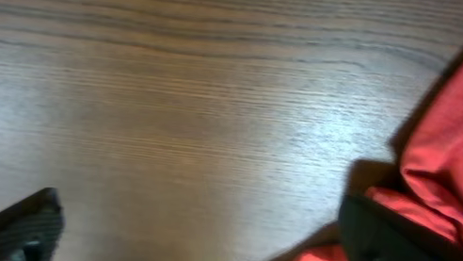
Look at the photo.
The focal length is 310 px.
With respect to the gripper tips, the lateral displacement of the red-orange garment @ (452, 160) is 152 millimeters right.
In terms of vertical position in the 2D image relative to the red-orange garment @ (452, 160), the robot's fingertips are further down.
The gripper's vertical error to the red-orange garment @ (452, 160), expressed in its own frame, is 41 millimeters down.
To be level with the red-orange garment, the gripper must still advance 78 millimeters.
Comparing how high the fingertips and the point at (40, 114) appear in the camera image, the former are lower.
